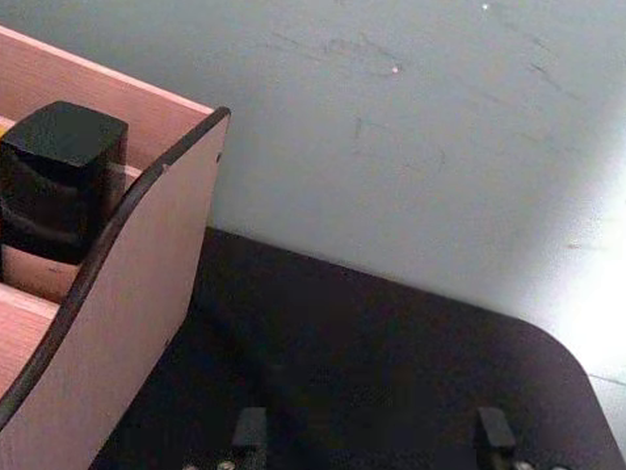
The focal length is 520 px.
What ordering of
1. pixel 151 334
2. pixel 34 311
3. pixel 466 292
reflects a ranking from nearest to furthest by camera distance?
pixel 34 311, pixel 151 334, pixel 466 292

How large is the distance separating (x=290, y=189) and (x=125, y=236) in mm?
215

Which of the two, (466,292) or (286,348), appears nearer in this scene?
(286,348)

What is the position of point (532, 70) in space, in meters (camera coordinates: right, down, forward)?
(0.136, -0.102, 0.317)

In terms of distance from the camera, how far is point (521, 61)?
314 mm

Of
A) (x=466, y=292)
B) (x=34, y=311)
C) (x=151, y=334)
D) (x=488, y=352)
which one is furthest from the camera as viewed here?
(x=466, y=292)

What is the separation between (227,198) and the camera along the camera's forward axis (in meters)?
0.391

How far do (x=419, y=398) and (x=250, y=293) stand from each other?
130 millimetres

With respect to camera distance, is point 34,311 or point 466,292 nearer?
point 34,311

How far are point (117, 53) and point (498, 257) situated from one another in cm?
30.4

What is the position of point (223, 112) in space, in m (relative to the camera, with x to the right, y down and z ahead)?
(-0.040, -0.055, 0.238)

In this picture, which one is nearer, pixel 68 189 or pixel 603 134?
pixel 68 189

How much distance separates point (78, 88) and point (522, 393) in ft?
1.077

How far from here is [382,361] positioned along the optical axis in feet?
1.104

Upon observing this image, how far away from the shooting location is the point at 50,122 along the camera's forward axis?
0.567 feet

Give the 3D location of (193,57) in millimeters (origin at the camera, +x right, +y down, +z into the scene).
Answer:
(-74, -111, 335)

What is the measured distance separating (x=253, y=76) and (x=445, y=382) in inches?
9.31

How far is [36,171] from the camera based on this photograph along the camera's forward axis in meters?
0.162

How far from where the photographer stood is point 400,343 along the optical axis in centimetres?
35.6

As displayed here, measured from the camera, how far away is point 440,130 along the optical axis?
344mm

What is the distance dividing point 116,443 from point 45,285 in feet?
0.317

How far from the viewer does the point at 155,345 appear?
268mm

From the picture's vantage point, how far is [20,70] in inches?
9.78
